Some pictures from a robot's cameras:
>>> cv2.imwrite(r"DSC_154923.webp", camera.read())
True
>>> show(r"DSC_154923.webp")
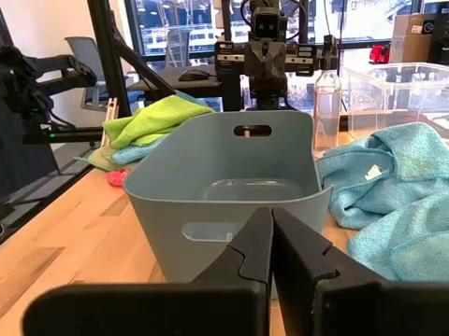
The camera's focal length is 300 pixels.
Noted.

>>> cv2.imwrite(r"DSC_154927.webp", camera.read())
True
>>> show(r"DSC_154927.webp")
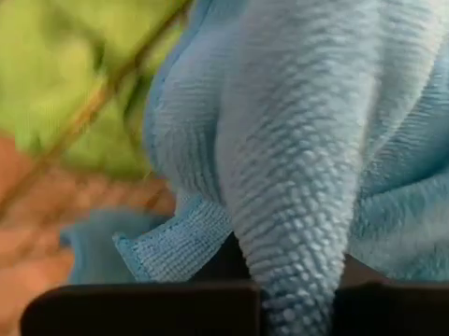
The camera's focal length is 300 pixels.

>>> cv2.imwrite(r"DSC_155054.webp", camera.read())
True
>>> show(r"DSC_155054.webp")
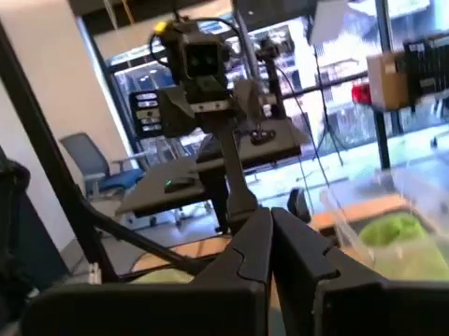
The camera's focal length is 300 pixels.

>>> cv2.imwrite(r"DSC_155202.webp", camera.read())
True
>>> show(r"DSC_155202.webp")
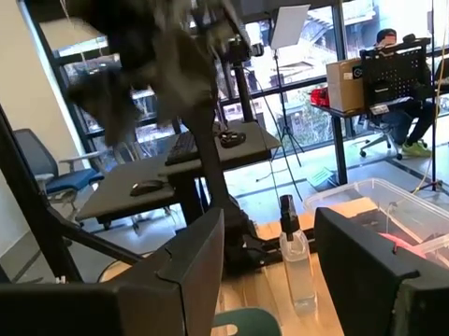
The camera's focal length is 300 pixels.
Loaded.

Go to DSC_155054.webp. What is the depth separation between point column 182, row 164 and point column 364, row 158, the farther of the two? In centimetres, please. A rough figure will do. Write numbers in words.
One hundred seventy-four centimetres
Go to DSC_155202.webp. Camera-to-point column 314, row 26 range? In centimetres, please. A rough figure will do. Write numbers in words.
Three hundred thirty-two centimetres
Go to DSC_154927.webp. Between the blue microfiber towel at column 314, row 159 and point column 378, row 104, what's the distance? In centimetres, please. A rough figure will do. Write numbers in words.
Two centimetres
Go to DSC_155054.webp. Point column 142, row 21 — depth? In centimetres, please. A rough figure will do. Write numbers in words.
Three hundred thirty-seven centimetres
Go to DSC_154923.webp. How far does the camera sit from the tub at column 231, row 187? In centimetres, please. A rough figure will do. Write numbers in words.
Fifty centimetres
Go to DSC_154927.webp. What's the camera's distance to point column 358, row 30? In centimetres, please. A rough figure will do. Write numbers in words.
Six centimetres
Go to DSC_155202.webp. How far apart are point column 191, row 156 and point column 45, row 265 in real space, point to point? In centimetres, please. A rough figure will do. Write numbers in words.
Two hundred forty-four centimetres
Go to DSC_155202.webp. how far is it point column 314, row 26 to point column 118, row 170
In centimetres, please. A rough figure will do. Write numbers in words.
Two hundred eighty-three centimetres
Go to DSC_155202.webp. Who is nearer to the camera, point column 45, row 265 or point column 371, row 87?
Point column 371, row 87
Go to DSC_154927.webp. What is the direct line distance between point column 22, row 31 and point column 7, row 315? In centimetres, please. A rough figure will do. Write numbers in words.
Twenty-three centimetres
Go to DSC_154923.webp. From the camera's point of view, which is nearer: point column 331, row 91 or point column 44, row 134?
Point column 331, row 91
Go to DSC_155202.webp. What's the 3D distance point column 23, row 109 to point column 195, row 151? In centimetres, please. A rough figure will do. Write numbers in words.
Two hundred ninety-two centimetres
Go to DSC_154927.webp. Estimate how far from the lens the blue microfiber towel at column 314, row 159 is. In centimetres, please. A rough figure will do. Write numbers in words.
Six centimetres
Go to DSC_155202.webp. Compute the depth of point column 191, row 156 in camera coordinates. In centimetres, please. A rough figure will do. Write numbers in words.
One hundred thirteen centimetres
